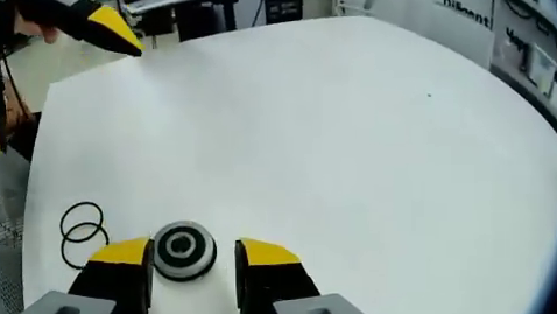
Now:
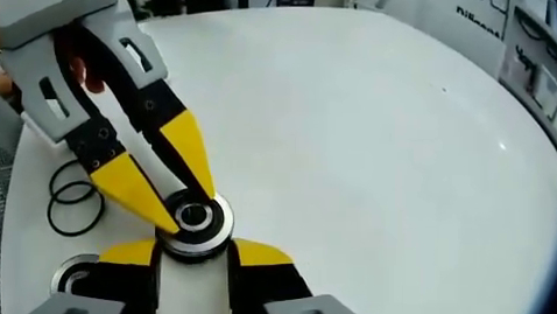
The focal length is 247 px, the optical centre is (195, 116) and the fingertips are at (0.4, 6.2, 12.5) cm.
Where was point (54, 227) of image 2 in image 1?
[67, 262]
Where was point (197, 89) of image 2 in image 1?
[190, 115]
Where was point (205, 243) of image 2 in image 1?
[191, 265]
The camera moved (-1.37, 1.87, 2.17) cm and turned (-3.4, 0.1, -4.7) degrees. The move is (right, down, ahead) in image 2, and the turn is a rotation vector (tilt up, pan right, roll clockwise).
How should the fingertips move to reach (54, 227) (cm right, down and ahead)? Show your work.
In image 1: (67, 262)
Lens distortion: too large to triangulate
Estimated depth ≈ 13.3 cm
Right of the camera ≈ -9.4 cm
Down from the camera ≈ 7.3 cm
Offset = (right, down, depth) - fingertips = (-9.4, 7.3, 13.3) - (0.4, 6.2, 12.5) = (-9.8, 1.1, 0.8) cm
Would closing now pinch that exact spot? no
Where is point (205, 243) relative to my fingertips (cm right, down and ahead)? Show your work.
In image 1: (191, 265)
Lens distortion: too large to triangulate
Estimated depth ≈ 11.2 cm
Right of the camera ≈ 0.5 cm
Down from the camera ≈ 6.3 cm
Offset = (right, down, depth) - fingertips = (0.5, 6.3, 11.2) - (0.4, 6.2, 12.5) = (0.1, 0.1, -1.3) cm
Would closing now pinch that exact spot? yes
